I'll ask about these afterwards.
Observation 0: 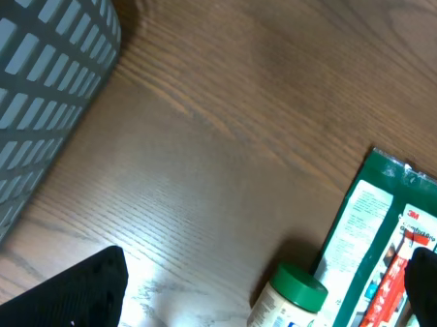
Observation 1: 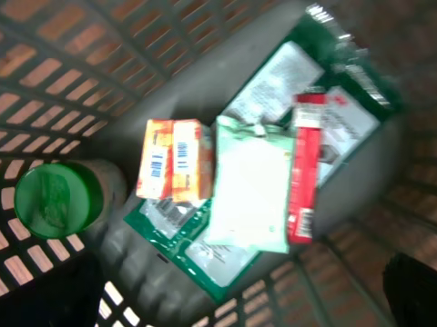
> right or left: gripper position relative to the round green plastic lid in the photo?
right
